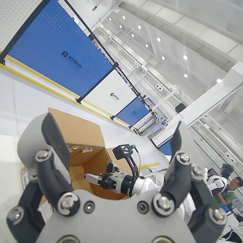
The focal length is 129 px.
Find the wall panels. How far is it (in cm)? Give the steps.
Position in the image: (60, 52)
Edges: (29, 25), (99, 81)
Apparent size = √((99 − 29)² + (81 − 25)²) = 90 px
True size ≈ 141.0 cm
Depth = focal length × true size ÷ apparent size = 129 × 141.0 ÷ 90 = 202.1 cm
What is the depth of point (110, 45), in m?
8.935
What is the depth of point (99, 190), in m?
0.571
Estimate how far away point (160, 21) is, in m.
8.294
